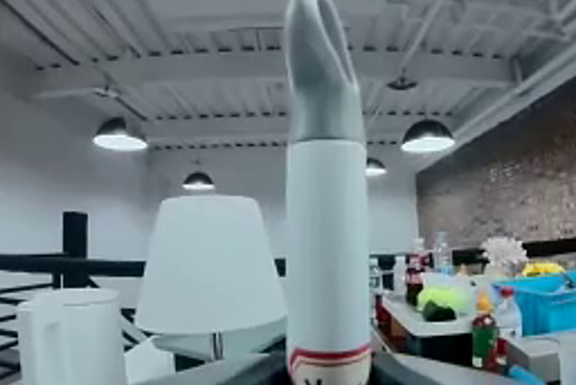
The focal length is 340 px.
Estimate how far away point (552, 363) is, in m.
0.525
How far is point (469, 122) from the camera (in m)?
4.334
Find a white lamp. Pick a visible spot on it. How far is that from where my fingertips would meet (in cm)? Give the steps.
Where the fingertips would meet: pixel (316, 348), depth: about 10.7 cm
White lamp: pixel (210, 278), depth: about 39.1 cm
Forward = object depth - fingertip depth = 39.1 - 10.7 = 28.4 cm
Right of the fingertips: about -14.7 cm
Down from the fingertips: about 5.6 cm
Distance = sqrt(forward^2 + right^2 + down^2) = sqrt(28.4^2 + (-14.7)^2 + 5.6^2) = 32.5 cm
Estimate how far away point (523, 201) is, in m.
3.461
